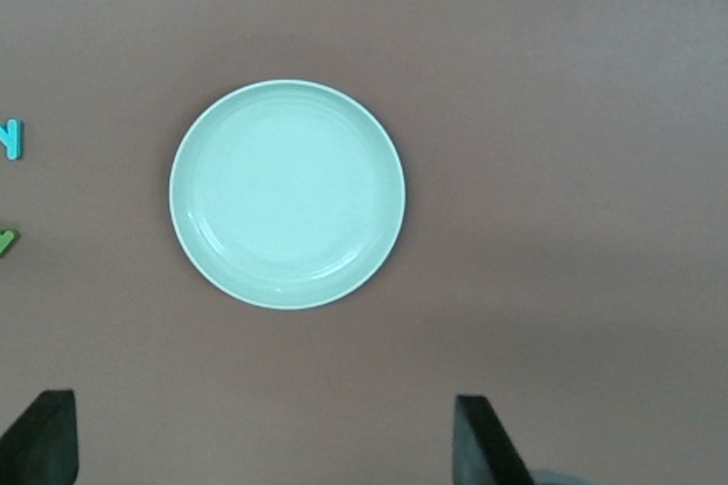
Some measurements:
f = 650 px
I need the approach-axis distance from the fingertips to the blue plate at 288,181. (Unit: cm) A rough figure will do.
40 centimetres
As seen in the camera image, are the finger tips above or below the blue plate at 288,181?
below
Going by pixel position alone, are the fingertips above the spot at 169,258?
no
